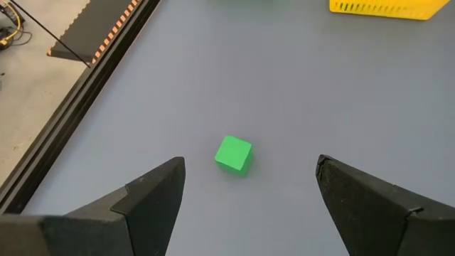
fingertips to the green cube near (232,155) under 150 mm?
Yes
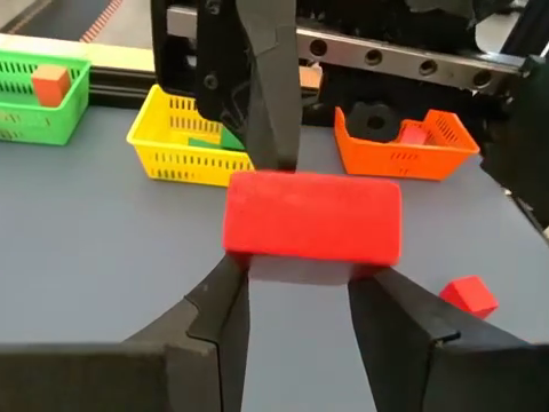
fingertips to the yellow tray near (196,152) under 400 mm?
Yes
